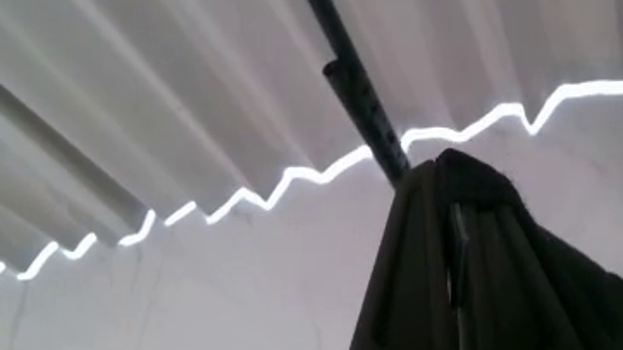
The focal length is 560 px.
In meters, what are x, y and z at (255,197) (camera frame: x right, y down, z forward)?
(-0.147, 0.062, 1.583)

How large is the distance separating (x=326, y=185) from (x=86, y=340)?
2.461 feet

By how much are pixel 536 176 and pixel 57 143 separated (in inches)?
46.53

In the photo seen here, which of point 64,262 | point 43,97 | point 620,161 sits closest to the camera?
point 620,161

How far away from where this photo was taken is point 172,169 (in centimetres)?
155.3

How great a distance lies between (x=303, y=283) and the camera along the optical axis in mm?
1366

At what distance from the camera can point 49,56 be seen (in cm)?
130.9

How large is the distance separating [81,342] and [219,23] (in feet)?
3.04

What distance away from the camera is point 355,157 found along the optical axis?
150.5 centimetres

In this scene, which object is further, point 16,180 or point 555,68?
point 16,180

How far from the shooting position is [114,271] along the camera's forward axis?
1672mm

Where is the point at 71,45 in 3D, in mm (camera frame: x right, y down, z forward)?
(-503, -274, 1287)

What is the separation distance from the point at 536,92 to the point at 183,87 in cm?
84.3

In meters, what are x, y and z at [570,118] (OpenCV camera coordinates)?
(0.629, -0.140, 1.302)

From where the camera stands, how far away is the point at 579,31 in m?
1.22

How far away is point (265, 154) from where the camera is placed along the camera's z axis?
1524 millimetres

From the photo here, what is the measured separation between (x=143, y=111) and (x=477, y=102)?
811 mm

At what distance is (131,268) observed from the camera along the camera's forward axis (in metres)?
1.65

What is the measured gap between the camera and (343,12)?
120.3cm

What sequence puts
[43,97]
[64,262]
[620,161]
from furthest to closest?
[64,262] → [43,97] → [620,161]

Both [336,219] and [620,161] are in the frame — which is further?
[336,219]

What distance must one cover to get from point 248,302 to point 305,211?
27.4 centimetres

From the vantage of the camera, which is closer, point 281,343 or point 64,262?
point 281,343
